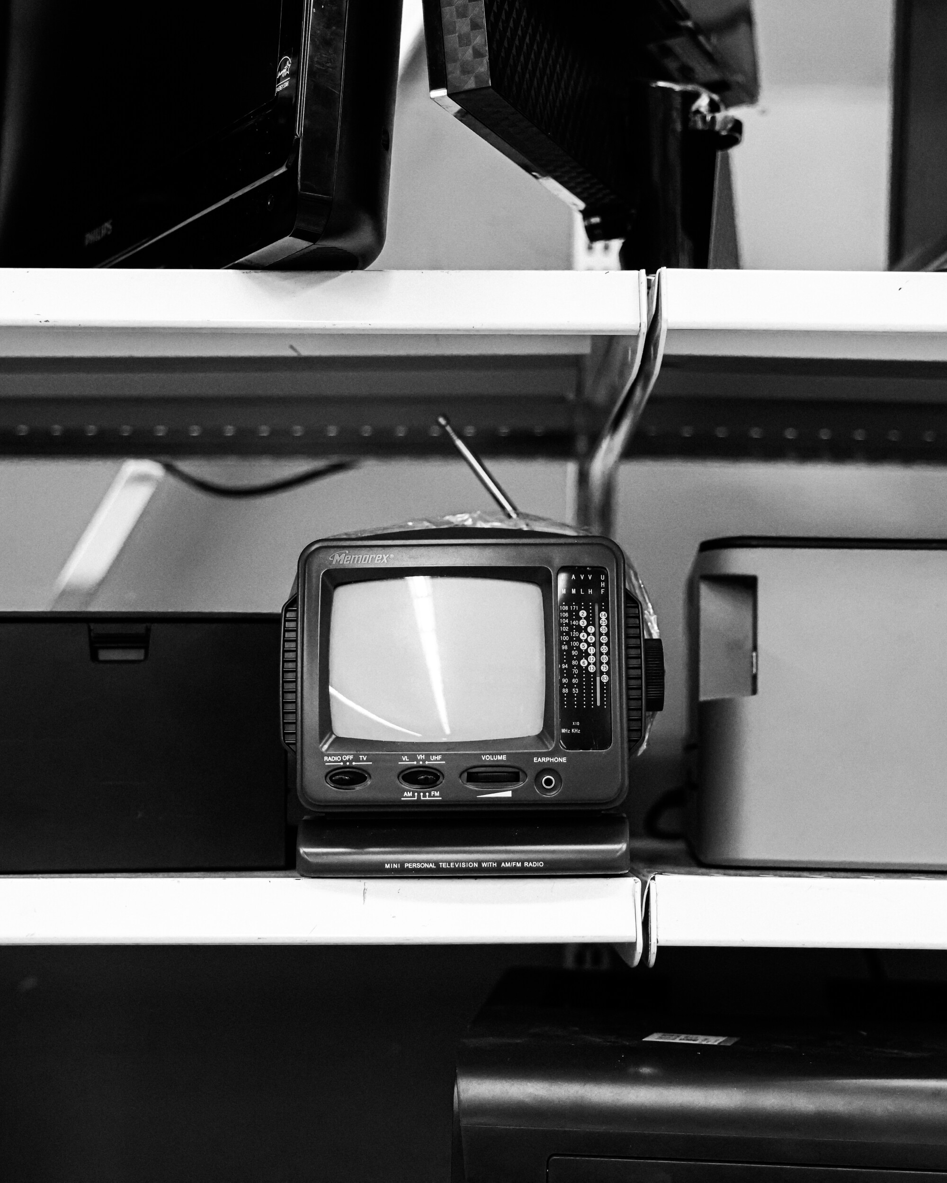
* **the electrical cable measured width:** 0.006 meters
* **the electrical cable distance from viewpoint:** 0.994 meters
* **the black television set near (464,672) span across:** 0.170 meters
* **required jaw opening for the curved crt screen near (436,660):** 0.097 meters
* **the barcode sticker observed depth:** 0.739 meters
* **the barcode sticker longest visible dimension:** 0.042 meters
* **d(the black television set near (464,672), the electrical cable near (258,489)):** 0.320 meters
